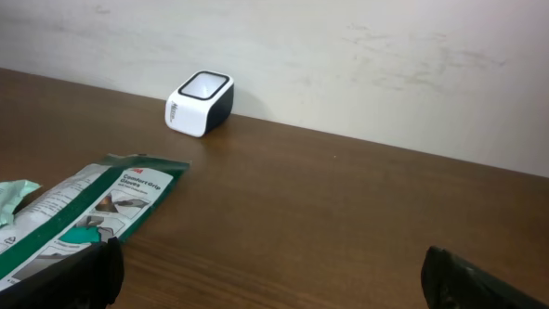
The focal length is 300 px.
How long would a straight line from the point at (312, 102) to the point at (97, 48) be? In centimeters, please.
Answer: 50.5
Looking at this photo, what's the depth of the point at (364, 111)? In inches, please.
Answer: 23.7
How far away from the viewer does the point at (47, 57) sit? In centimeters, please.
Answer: 71.0
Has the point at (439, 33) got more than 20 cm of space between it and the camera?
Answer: yes
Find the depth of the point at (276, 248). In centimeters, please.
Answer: 33.7
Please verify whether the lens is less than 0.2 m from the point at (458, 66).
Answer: no
